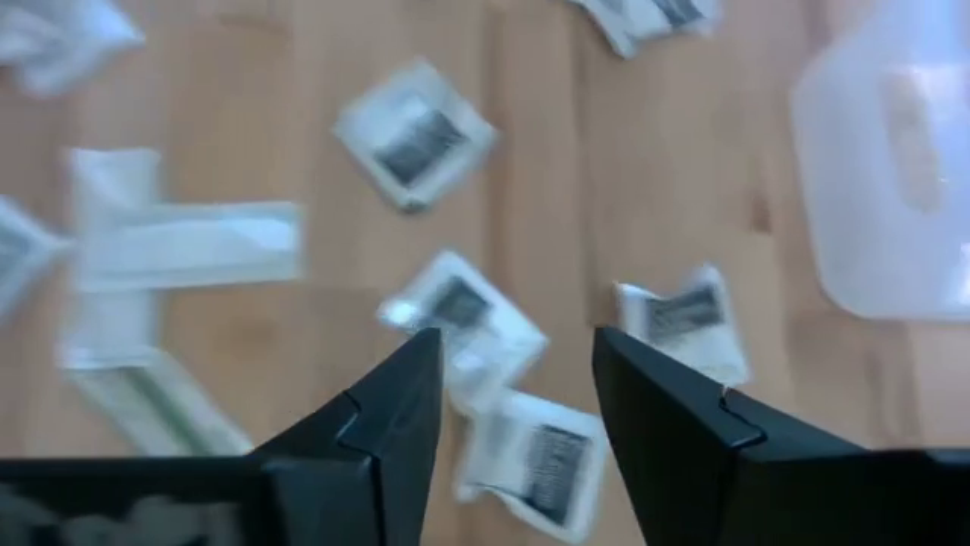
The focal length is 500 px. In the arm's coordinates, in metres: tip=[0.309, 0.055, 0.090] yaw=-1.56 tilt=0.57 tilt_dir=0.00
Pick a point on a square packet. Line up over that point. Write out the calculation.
Square packet: pixel (452, 302)
Where the gripper would land: (506, 365)
Offset right in the image ≈ -0.023 m
Offset up in the image ≈ 0.026 m
Image right, in the arm's axes = (cos(yaw), sin(yaw)) = (cos(-1.56), sin(-1.56)) = (0.011, -1.000)
Image up, in the arm's axes = (-sin(yaw), cos(yaw)) = (1.000, 0.011)
Move = offset right × image right + offset up × image up = -0.023 × (0.011, -1.000) + 0.026 × (1.000, 0.011) = (0.026, 0.023) m
Goal = tip + move = (0.309, 0.055) + (0.026, 0.023) = (0.335, 0.078) m
Distance to move = √(0.026² + 0.023²) = 0.035 m
Lined up already (within 0.02 m)? 0.035 ≥ 0.02, so no
